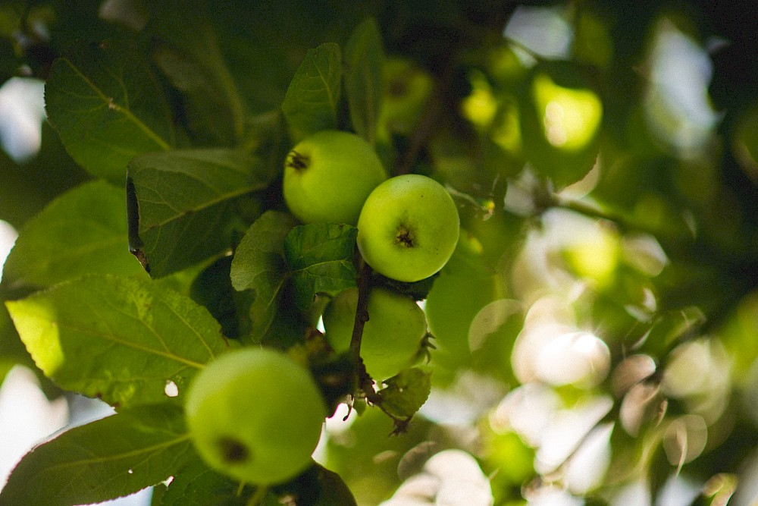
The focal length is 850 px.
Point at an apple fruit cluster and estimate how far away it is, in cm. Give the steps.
Pixel: (372, 203)
Edges: (290, 152), (451, 255)
Size in pixels = √((451 − 290)² + (255 − 152)²) = 191 px
True size ≈ 7.0 cm
Depth = focal length × true size ÷ size in pixels = 850 × 7.0 ÷ 191 = 31.2 cm
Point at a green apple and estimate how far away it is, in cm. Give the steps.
Pixel: (255, 416)
Edges: (200, 372), (309, 461)
Size in pixels = √((309 − 200)² + (461 − 372)²) = 141 px
True size ≈ 4.0 cm
Depth = focal length × true size ÷ size in pixels = 850 × 4.0 ÷ 141 = 24.1 cm
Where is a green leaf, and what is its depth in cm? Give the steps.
Pixel: (107, 108)
Edges: (75, 47), (133, 156)
Size in pixels = √((133 − 75)² + (156 − 47)²) = 123 px
True size ≈ 5.1 cm
Depth = focal length × true size ÷ size in pixels = 850 × 5.1 ÷ 123 = 35.2 cm
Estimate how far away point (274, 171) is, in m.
0.36
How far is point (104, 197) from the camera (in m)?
0.38
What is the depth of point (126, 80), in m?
0.35
